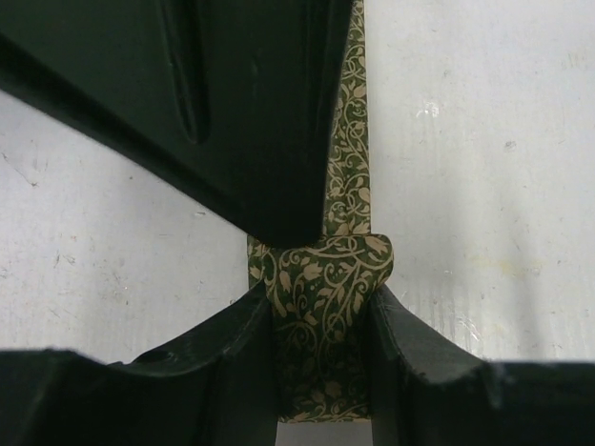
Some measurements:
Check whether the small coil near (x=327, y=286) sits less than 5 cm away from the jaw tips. yes
